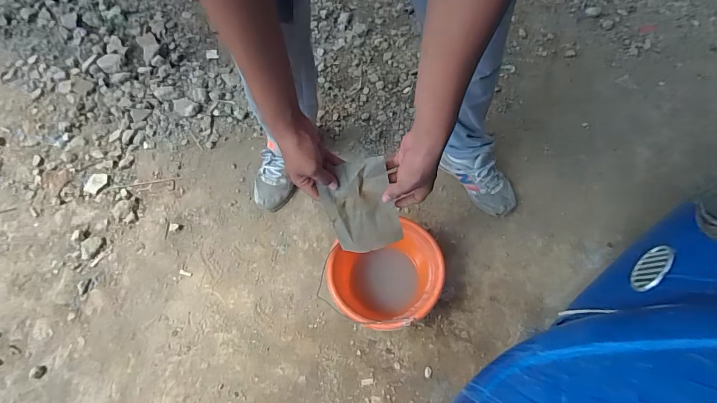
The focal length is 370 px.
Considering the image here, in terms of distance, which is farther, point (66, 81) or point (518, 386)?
point (66, 81)

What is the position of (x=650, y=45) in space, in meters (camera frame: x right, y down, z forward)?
(0.926, -0.494, 1.167)

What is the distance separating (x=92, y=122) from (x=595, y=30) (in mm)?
1624

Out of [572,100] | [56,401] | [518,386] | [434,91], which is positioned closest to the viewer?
[434,91]

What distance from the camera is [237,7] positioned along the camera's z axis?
396 mm

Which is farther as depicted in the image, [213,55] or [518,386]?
[213,55]

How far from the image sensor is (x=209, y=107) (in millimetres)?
1125

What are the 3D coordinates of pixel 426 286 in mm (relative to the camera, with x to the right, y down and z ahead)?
(152, 188, 818)

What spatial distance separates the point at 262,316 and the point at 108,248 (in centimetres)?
45.9

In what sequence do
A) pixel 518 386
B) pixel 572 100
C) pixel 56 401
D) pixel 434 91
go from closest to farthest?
pixel 434 91, pixel 518 386, pixel 56 401, pixel 572 100

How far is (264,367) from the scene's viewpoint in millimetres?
866

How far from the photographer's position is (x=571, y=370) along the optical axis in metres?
0.43

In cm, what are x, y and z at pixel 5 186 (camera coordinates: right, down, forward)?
(-100.1, -4.3, 104.5)

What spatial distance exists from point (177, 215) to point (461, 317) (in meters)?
0.79

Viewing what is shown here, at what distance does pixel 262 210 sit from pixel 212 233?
14.2cm

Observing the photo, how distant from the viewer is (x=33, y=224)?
99.2cm

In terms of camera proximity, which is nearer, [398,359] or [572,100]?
[398,359]

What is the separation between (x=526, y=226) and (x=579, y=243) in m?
0.13

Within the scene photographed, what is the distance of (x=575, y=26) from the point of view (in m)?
1.23

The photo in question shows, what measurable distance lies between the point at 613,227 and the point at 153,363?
118.3 centimetres

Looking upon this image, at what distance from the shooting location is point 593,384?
398mm

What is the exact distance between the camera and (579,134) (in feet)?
3.50

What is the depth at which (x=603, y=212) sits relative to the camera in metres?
0.97
